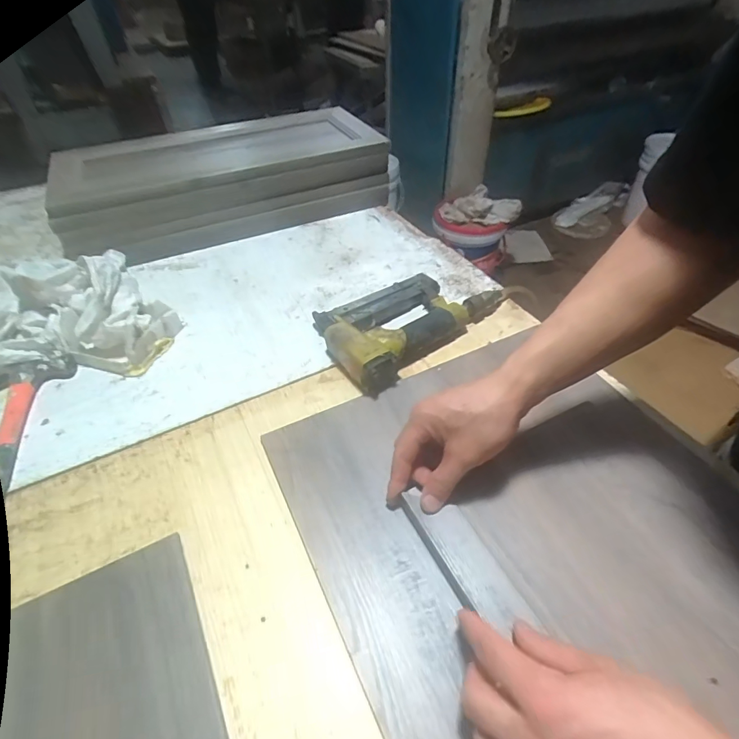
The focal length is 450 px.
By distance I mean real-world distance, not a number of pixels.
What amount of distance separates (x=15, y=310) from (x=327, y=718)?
601mm

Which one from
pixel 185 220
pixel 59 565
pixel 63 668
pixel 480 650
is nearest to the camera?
pixel 480 650

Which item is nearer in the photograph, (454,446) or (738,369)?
(454,446)

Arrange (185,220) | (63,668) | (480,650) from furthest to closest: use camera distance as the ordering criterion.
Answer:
(185,220) → (63,668) → (480,650)

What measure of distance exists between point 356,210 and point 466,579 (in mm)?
676

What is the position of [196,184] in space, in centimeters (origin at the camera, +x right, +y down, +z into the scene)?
(-27.0, -28.8, 69.5)

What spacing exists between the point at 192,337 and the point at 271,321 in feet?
0.341

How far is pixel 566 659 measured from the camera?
0.872 feet

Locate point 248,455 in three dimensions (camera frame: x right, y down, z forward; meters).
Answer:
(-0.124, 0.089, 0.457)

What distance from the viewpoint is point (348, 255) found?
28.38 inches

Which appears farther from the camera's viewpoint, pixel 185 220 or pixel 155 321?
pixel 185 220

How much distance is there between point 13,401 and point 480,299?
56.3 cm

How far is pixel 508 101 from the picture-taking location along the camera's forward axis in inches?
86.19

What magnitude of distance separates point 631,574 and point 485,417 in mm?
176

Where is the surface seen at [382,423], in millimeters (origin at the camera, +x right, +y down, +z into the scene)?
(14, 58, 478)

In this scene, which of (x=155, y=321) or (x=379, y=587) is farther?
(x=155, y=321)

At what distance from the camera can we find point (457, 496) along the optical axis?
0.390m

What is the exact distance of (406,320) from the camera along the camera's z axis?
61.9 cm

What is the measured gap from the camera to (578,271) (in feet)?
7.619

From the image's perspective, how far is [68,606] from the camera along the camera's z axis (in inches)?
13.61

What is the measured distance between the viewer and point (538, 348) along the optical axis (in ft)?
1.162

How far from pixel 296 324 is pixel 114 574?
0.351m

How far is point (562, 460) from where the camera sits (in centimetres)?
42.2
